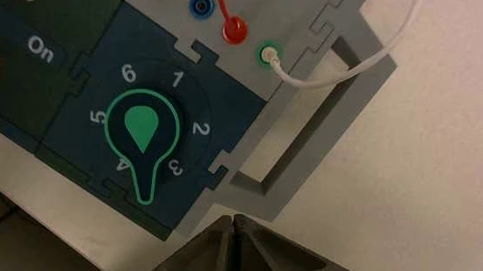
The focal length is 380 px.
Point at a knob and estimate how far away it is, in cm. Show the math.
Pixel: (142, 128)
Edge pixels: (119, 157), (180, 125)
Apparent size = sqrt((180 - 119)^2 + (157 - 125)^2) = 69 px
True size: about 3.8 cm
Depth = focal length * true size / apparent size = 380 * 3.8 / 69 = 20.9 cm
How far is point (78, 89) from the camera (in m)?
0.221
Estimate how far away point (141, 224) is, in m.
0.239
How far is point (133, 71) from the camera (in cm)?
21.6
